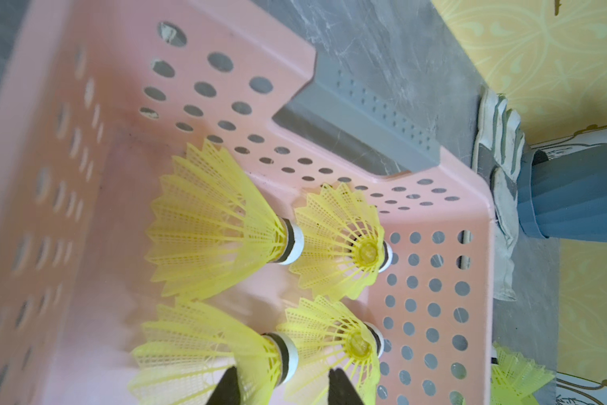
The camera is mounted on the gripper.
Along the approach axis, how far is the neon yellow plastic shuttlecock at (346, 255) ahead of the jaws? I'd say 8.5 centimeters.
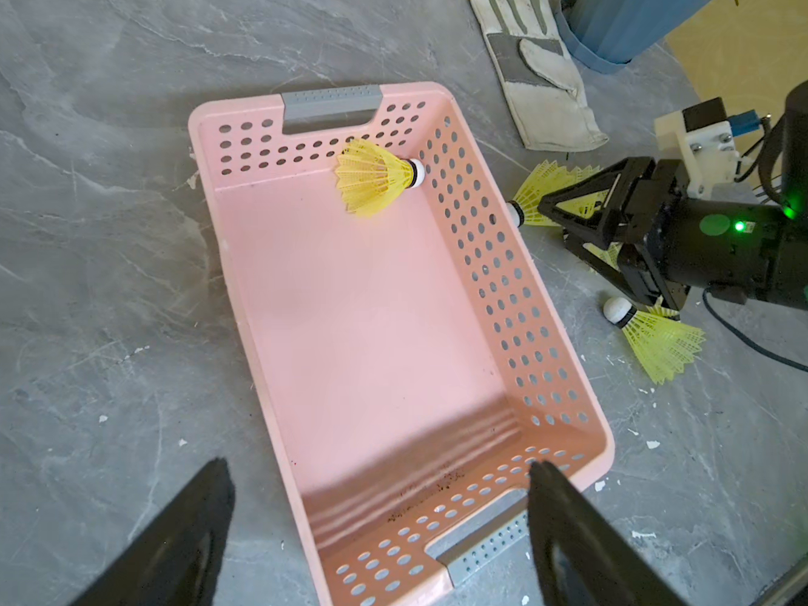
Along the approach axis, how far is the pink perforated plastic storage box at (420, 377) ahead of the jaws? I'd say 19.1 centimeters.
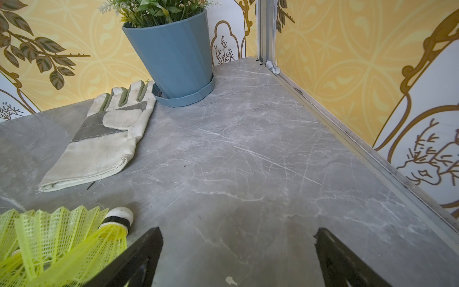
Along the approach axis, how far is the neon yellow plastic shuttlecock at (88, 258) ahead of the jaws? I'd say 1.0 centimeters.
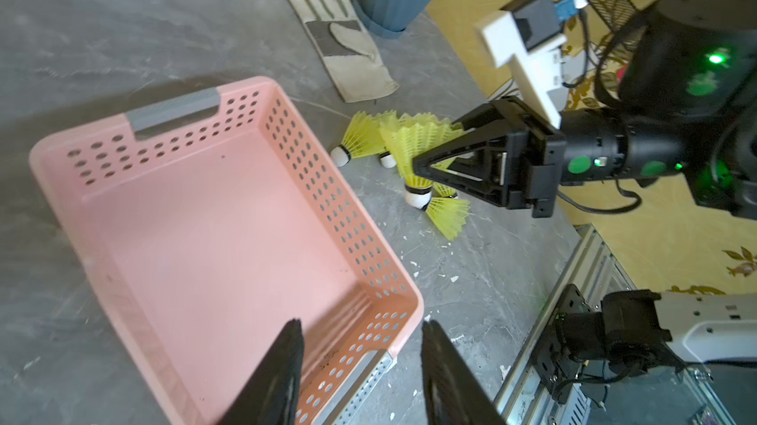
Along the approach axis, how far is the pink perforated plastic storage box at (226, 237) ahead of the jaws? I'd say 19.3 centimeters.
